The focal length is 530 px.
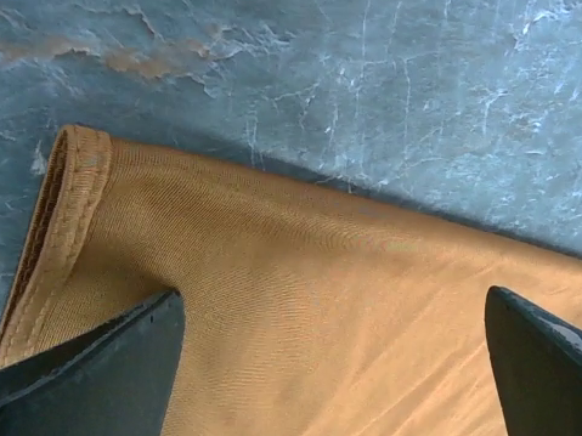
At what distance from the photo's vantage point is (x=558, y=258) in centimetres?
25.3

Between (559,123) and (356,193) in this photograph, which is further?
(559,123)

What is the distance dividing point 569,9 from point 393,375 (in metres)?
0.163

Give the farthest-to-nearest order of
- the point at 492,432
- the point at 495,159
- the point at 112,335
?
the point at 492,432 → the point at 495,159 → the point at 112,335

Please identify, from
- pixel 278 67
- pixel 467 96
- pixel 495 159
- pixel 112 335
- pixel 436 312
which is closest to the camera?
pixel 112 335

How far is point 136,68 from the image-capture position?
0.376ft

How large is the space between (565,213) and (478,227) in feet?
0.199

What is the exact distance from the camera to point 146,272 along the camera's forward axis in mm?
141

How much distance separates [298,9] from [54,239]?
0.251 feet

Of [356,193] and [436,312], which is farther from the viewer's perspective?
[436,312]

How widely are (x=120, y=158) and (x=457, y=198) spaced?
12.3 cm

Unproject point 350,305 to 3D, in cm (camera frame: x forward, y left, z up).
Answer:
(19.1, -2.2, -3.2)

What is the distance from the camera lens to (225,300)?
16.0cm

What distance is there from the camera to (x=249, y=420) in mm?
202

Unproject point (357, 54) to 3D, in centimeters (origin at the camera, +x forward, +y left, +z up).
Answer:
(13.8, -1.8, 4.3)

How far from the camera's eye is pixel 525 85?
175 mm

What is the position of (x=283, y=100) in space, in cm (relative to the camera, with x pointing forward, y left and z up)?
(13.5, 0.2, 3.0)

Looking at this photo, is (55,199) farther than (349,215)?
No

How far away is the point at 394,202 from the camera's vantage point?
0.579 ft

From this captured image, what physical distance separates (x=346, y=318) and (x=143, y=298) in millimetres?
80

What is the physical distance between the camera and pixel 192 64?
0.393 feet

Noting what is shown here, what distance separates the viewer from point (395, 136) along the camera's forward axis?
0.525ft

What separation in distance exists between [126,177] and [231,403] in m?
0.103
